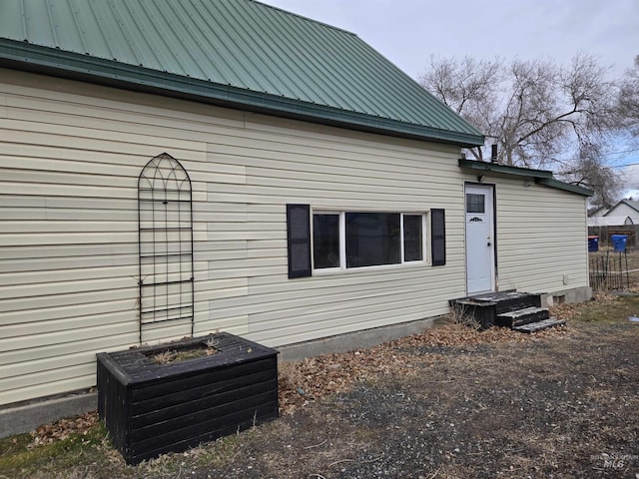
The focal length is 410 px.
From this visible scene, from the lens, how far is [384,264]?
6562 millimetres

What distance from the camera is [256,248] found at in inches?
202

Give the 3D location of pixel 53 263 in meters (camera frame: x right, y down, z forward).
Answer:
(-2.46, 0.23, 3.77)

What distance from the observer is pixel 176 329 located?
14.7 feet

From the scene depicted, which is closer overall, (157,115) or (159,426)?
(159,426)

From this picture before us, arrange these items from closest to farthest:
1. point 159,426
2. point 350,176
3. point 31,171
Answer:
1. point 159,426
2. point 31,171
3. point 350,176

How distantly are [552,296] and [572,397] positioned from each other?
6199 millimetres

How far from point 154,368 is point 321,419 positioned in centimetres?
157

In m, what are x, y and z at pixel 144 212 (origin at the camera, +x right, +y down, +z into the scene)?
(-1.84, -0.29, 4.28)

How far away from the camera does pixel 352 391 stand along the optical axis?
14.6ft

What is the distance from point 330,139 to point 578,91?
87.5ft

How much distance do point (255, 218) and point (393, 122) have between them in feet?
9.00

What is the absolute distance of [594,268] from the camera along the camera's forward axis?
15.7 meters

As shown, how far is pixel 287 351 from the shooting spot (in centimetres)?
532

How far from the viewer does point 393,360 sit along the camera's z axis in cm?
551

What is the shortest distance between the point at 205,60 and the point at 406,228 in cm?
398

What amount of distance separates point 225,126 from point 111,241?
187 centimetres

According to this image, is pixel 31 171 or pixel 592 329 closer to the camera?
pixel 31 171

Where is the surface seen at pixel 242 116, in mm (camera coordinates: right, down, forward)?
(-955, -1521, 5043)

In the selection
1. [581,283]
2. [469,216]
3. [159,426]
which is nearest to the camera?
[159,426]

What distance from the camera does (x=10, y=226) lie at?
3586 mm

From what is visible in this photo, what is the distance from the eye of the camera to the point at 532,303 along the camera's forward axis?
7805mm

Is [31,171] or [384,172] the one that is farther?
[384,172]
